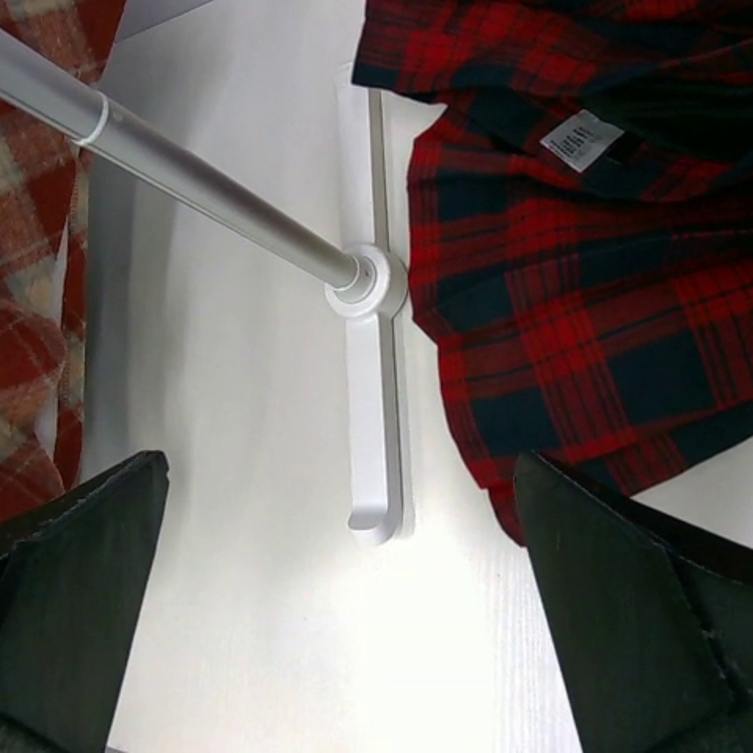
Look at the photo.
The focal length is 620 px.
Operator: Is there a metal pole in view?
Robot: Yes, there is.
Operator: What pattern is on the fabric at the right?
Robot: It has a red and dark plaid pattern.
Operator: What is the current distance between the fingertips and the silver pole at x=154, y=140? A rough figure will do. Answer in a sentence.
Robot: Measured from the fingertips, the silver pole at x=154, y=140 is 19 centimeters away.
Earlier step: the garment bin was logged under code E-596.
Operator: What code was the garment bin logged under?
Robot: Code E-596
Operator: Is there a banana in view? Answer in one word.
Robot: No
